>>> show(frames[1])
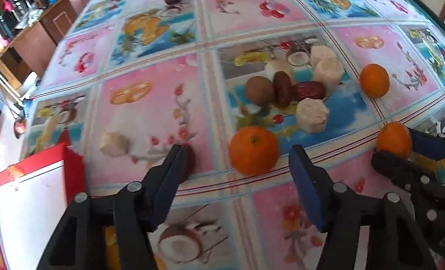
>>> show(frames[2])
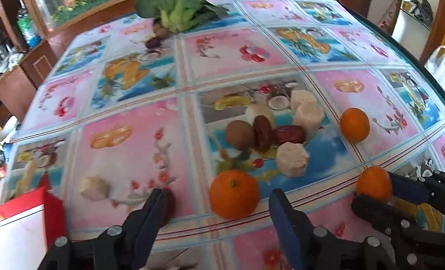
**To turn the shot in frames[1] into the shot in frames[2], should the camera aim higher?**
yes

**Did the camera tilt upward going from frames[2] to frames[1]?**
no

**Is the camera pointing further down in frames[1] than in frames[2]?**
yes

